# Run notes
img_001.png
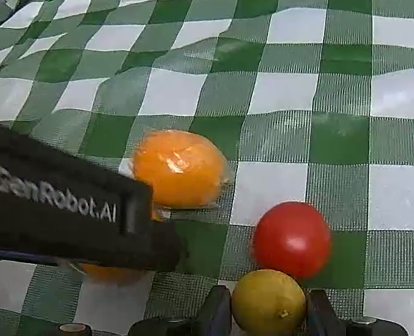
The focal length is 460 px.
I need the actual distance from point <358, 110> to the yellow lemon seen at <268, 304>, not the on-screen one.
4.6 inches
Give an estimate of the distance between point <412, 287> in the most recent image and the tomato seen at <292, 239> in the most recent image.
2.0 inches
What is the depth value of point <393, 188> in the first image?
7.4 inches
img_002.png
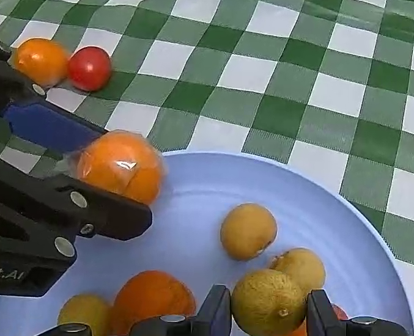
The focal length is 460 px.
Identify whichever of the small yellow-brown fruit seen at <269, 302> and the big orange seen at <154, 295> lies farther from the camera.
the big orange
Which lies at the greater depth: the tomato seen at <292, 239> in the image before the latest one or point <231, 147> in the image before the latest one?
point <231, 147> in the image before the latest one
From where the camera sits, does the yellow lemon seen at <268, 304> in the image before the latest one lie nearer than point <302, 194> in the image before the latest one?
yes
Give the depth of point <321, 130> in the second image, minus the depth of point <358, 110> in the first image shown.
2.3 inches
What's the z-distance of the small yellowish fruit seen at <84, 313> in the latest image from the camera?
7.8 inches
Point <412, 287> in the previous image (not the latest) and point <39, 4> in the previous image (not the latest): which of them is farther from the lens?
point <39, 4> in the previous image (not the latest)
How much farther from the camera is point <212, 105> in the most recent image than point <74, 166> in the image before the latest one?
7.9 inches
